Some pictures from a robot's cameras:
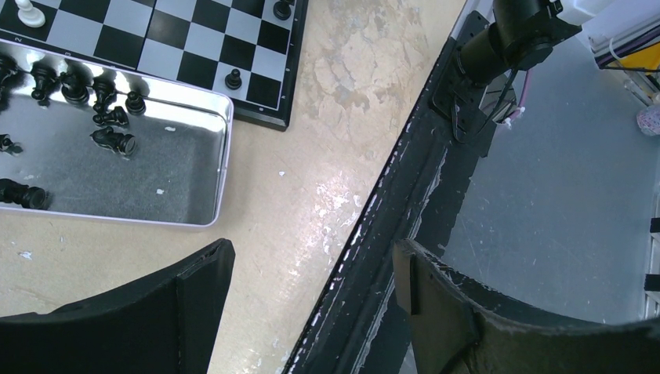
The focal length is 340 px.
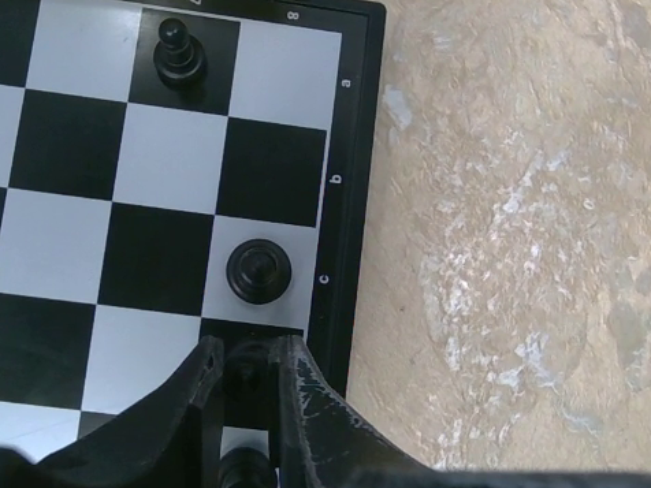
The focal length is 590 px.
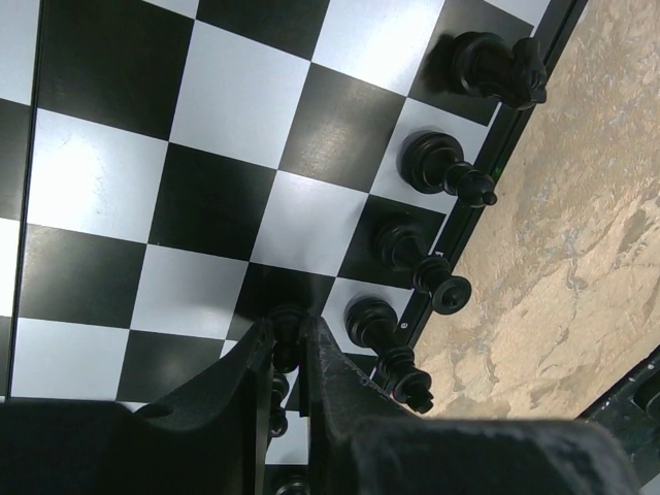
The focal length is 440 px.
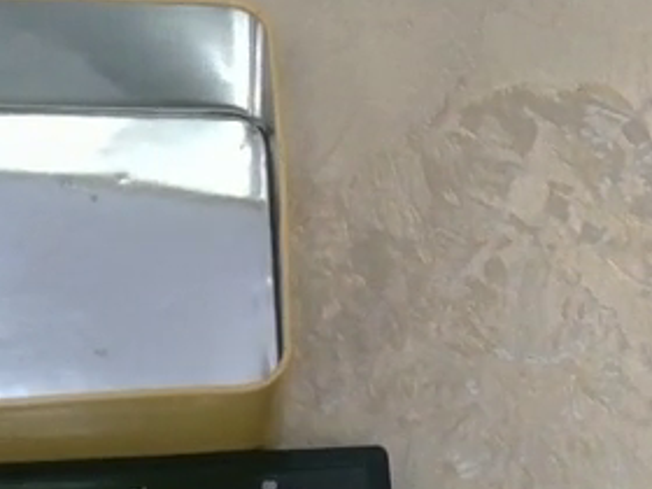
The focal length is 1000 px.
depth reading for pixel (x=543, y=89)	13.4 inches.
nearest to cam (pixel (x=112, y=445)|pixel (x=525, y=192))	Pixel (x=112, y=445).
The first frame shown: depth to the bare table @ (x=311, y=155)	14.3 inches.
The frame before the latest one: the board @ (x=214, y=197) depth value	5.1 inches.
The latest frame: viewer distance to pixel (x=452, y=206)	12.3 inches.
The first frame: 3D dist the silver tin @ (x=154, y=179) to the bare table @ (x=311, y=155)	6.0 inches.
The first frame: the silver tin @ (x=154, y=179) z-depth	11.6 inches.
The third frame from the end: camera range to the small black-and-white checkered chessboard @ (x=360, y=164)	7.4 inches.
